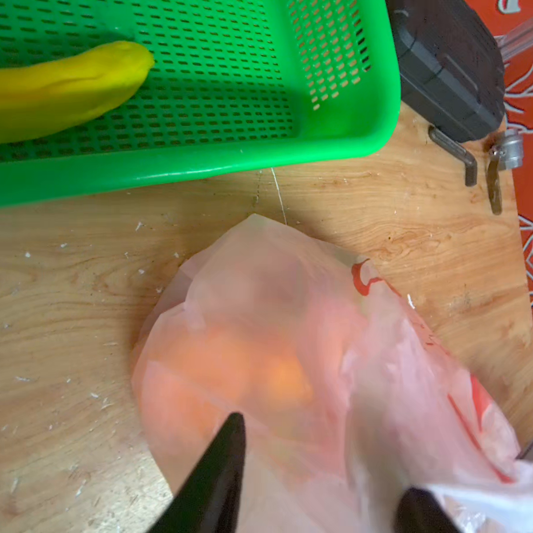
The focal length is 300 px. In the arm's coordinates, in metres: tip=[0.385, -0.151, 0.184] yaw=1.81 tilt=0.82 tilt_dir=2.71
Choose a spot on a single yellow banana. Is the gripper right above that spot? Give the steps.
Single yellow banana: pixel (8, 92)
Spot straight below the gripper: (179, 356)
Offset right in the picture ≈ -0.104 m
Offset up in the picture ≈ 0.141 m
Picture right, in the arm's axes = (cos(yaw), sin(yaw)) = (cos(1.81), sin(1.81)) = (-0.237, 0.972)
Picture up, in the arm's axes = (-sin(yaw), cos(yaw)) = (-0.972, -0.237)
Move = offset right × picture right + offset up × picture up = -0.104 × (-0.237, 0.972) + 0.141 × (-0.972, -0.237) = (-0.112, -0.135) m
New position = tip + move = (0.385, -0.151) + (-0.112, -0.135) = (0.273, -0.286) m
Length of the move = √((-0.112)² + (-0.135)²) = 0.175 m
Lined up (within 0.02 m)? 0.175 ≥ 0.02, so no
